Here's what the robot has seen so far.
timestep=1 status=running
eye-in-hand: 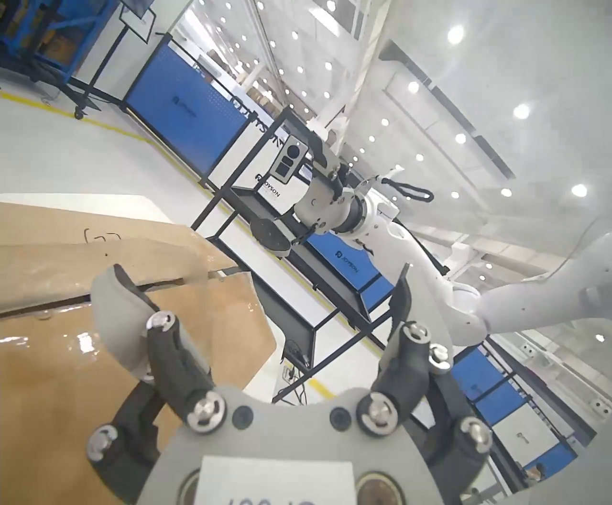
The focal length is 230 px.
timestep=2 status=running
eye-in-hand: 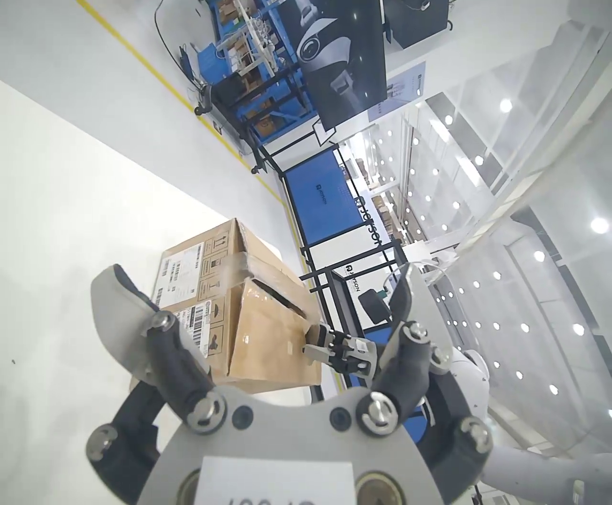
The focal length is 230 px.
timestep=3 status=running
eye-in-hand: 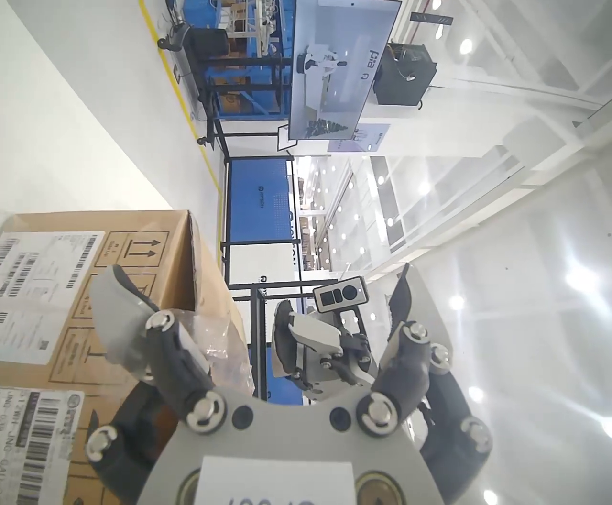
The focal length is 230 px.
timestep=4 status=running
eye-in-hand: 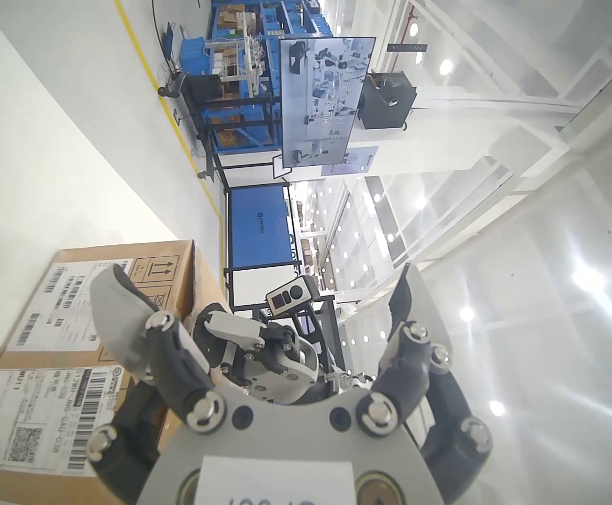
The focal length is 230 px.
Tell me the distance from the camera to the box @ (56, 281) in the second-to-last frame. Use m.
Approximately 0.15 meters
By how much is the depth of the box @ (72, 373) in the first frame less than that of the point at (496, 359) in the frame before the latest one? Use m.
4.83 meters
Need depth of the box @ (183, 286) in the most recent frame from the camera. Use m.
Approximately 0.24 meters
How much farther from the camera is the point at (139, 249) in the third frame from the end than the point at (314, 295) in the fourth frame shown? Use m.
0.08 meters
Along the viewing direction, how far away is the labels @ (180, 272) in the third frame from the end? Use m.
Approximately 0.37 meters
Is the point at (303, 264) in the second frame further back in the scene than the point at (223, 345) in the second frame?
Yes
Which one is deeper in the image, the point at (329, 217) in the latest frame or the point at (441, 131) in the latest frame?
The point at (329, 217) in the latest frame
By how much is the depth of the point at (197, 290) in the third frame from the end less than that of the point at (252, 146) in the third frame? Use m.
3.29 meters
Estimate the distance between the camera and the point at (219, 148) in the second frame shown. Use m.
Approximately 2.30 meters
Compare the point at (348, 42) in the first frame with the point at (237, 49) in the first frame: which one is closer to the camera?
The point at (348, 42) in the first frame
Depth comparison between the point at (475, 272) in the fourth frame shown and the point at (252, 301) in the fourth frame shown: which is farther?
The point at (475, 272) in the fourth frame shown
